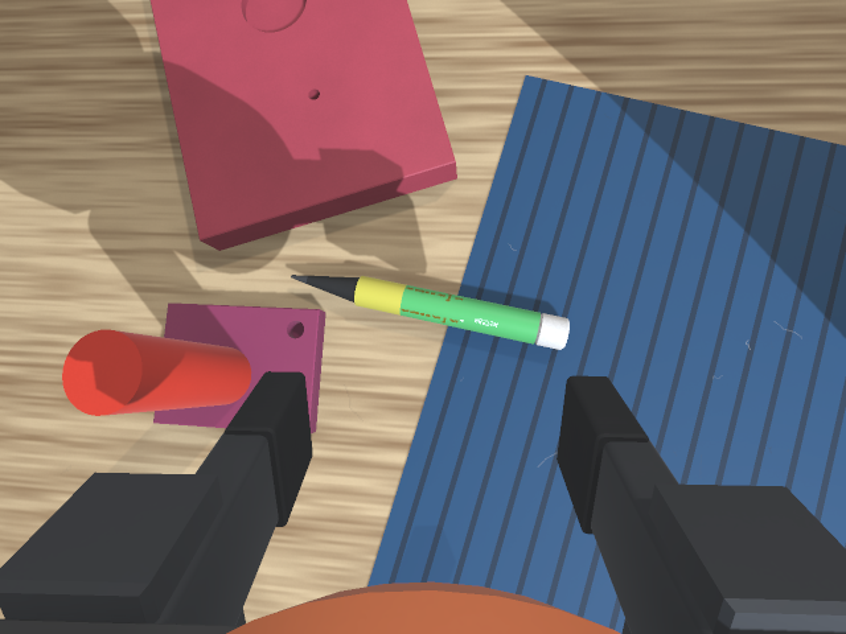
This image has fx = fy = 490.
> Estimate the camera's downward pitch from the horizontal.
80 degrees.
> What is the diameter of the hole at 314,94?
0.5 cm.
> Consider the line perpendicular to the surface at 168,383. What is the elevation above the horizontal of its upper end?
0 degrees.
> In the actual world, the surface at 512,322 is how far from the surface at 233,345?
11.6 cm.
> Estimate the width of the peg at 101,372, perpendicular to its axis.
2.4 cm.
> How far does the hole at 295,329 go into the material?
0.6 cm.
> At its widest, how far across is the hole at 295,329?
0.7 cm.
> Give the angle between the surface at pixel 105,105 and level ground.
0 degrees.
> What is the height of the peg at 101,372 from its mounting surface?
6.7 cm.
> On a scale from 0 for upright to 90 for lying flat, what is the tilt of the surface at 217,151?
90 degrees.
